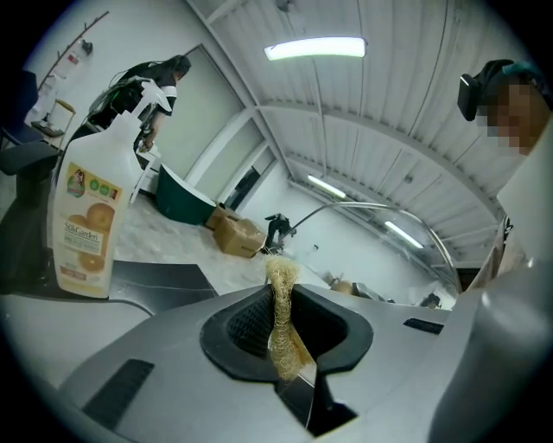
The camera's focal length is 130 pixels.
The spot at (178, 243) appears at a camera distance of 5 feet.
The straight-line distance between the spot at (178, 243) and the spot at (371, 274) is 16 feet.
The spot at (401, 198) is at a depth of 7 feet.
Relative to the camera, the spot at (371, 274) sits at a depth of 12 feet.
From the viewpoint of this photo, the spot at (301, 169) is 14 feet away.
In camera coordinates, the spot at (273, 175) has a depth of 14 feet.
